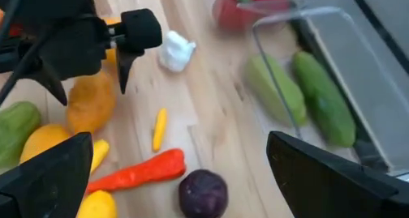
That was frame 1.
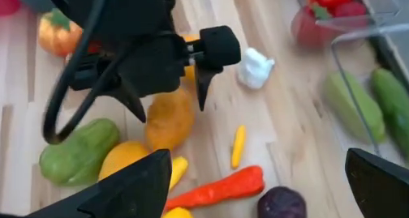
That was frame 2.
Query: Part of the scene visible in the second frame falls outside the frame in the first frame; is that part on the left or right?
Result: left
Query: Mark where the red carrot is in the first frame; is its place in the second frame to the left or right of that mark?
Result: right
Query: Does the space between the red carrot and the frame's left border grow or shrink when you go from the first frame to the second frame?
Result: grow
